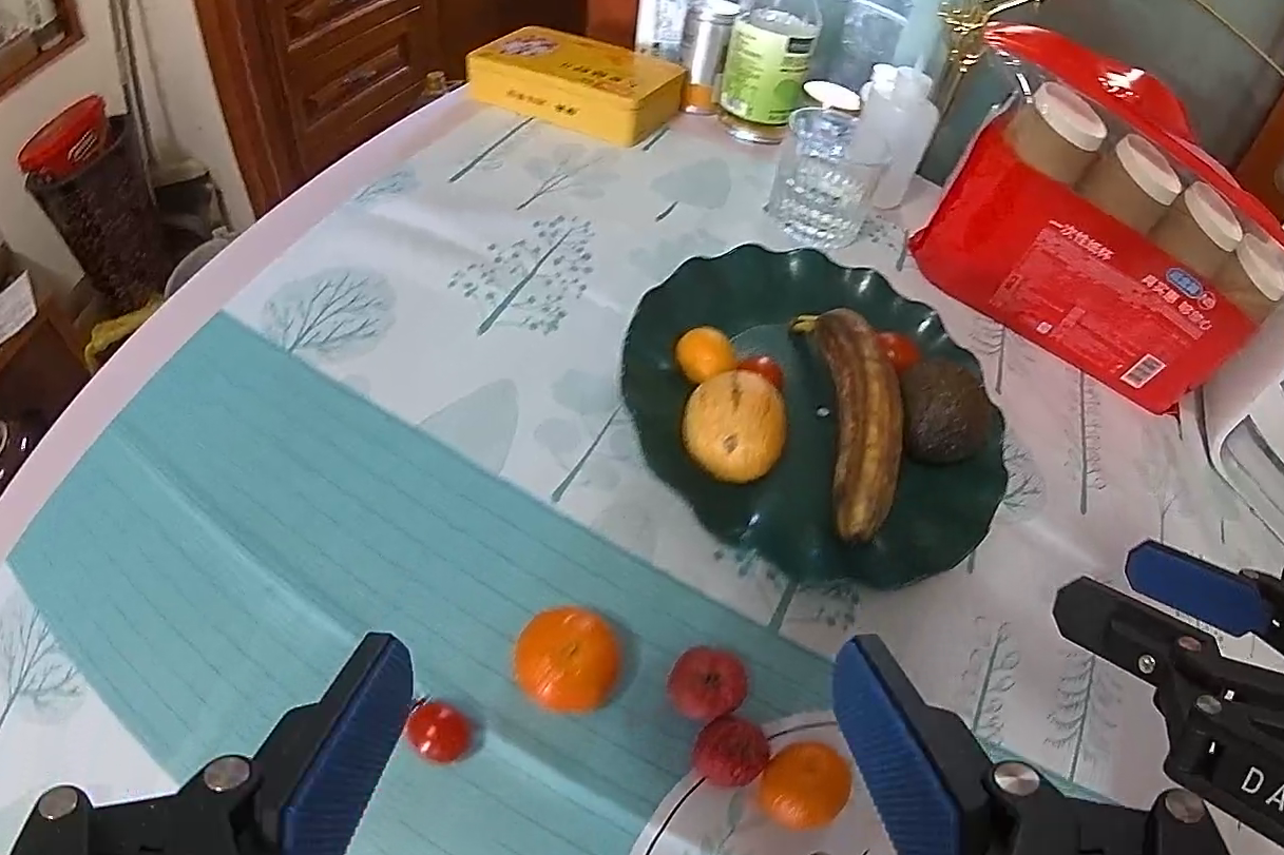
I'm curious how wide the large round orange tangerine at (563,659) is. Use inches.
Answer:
1.8 in.
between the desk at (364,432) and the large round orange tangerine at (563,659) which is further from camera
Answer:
The desk.
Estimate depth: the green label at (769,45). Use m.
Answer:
0.446 m.
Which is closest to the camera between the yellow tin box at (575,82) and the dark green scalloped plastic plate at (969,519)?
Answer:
The dark green scalloped plastic plate.
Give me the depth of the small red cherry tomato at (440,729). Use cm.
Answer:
24.9 cm.
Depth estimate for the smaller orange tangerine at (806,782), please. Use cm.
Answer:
24.1 cm.
